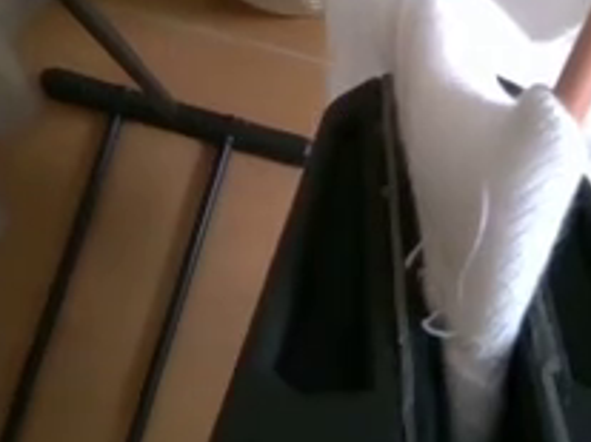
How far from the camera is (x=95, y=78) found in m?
1.350

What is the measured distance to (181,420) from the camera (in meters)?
1.273

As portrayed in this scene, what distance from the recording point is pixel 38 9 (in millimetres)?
1372

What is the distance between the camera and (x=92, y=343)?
1.303 meters

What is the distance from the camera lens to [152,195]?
1.322 metres

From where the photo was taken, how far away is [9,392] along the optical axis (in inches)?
51.28

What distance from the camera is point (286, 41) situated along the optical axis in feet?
4.392

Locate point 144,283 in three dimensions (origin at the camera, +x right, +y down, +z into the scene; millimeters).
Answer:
(-205, 83, 1306)

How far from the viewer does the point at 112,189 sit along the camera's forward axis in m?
1.331

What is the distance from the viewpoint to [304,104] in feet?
4.312
